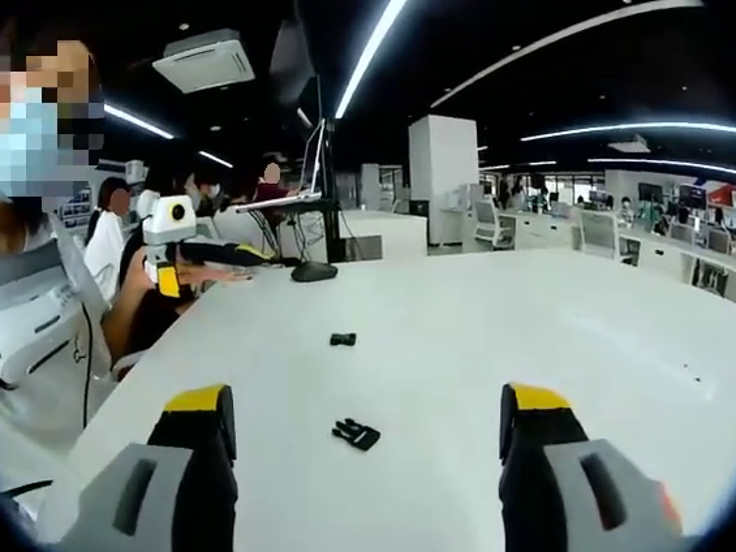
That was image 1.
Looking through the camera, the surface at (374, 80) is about 3.33 metres away.
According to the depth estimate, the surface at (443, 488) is 0.12 metres from the camera.
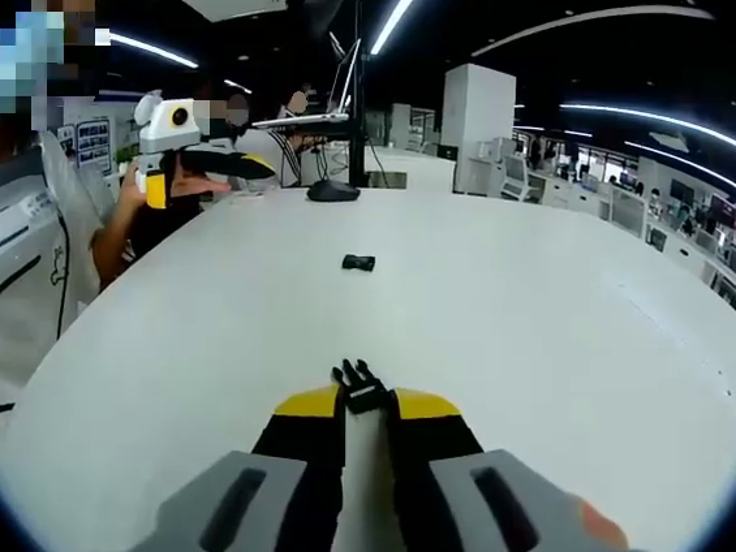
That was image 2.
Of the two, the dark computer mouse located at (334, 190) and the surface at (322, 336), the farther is the dark computer mouse located at (334, 190).
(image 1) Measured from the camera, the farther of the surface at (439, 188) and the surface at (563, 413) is the surface at (439, 188).
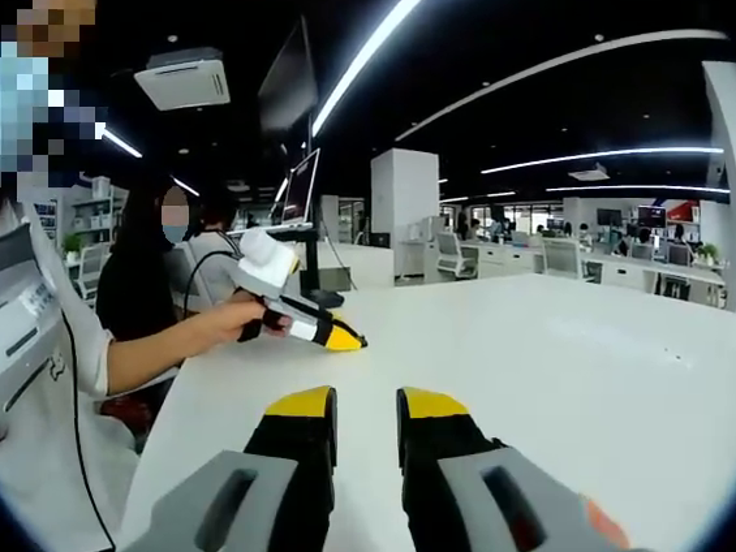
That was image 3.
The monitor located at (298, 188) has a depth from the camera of 0.95 metres.
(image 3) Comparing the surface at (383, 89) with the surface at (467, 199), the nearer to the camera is the surface at (383, 89).
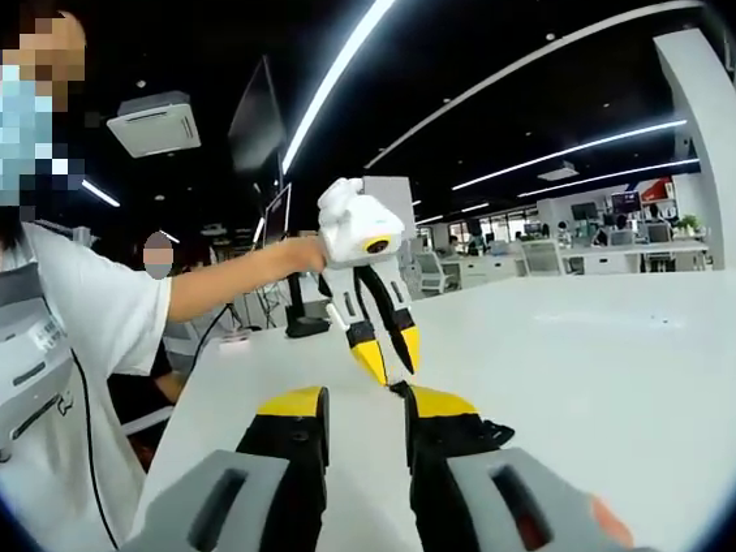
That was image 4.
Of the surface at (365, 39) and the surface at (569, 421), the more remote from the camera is the surface at (365, 39).
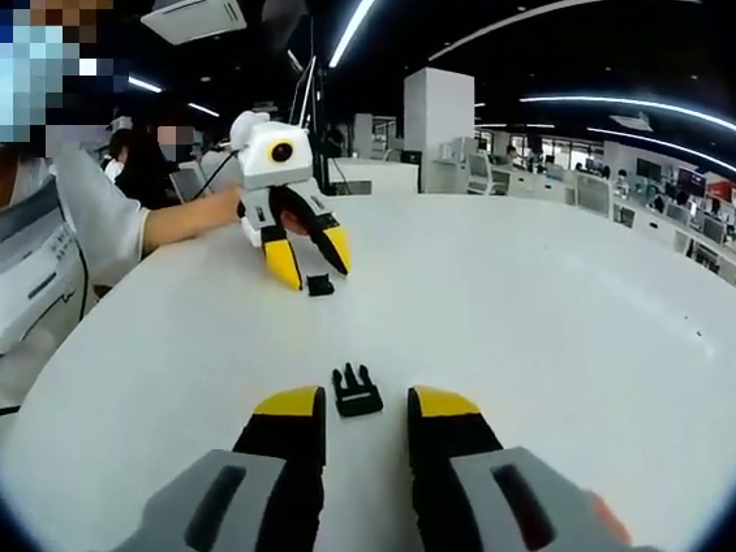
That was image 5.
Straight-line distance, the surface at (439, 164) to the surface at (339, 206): 4.48 metres.
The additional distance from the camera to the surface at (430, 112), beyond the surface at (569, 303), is 3.94 metres.
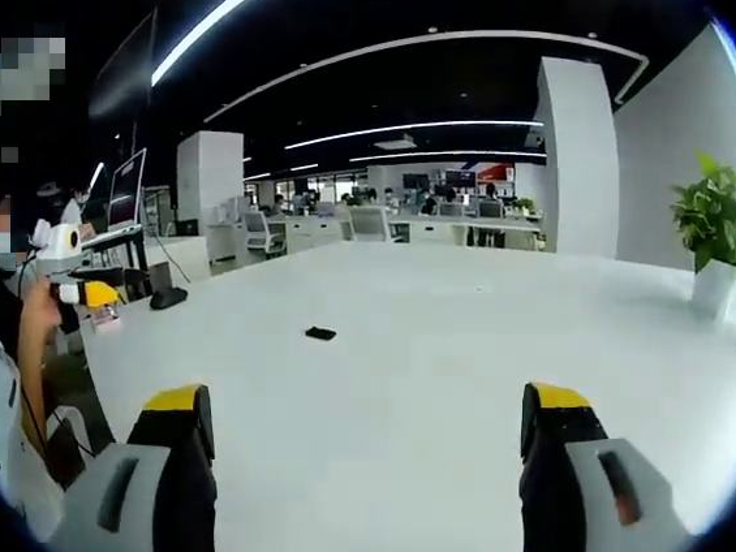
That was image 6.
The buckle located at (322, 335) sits 0.39 metres from the camera.
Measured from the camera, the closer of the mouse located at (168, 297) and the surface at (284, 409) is the surface at (284, 409).
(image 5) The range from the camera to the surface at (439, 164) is 4.44 metres.
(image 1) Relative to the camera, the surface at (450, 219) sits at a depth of 4.74 metres.
